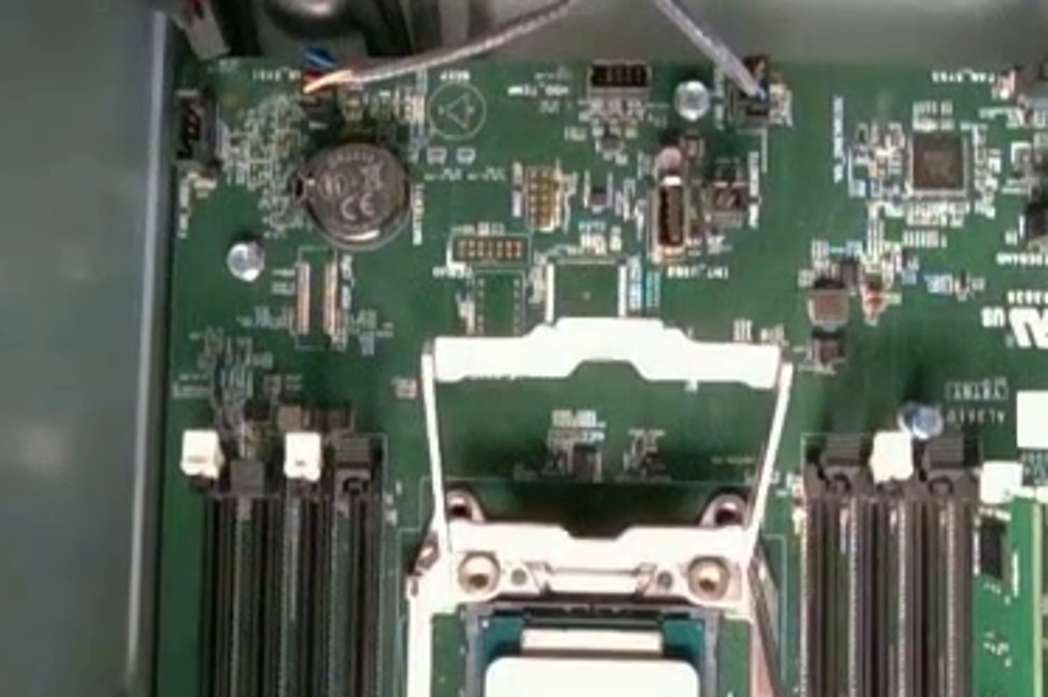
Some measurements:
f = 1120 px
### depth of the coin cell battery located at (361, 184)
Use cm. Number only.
23.2

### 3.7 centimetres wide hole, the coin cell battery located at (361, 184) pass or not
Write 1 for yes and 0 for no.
1

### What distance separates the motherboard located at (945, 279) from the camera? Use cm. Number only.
23.2

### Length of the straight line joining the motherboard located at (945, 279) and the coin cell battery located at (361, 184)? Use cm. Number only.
12.4

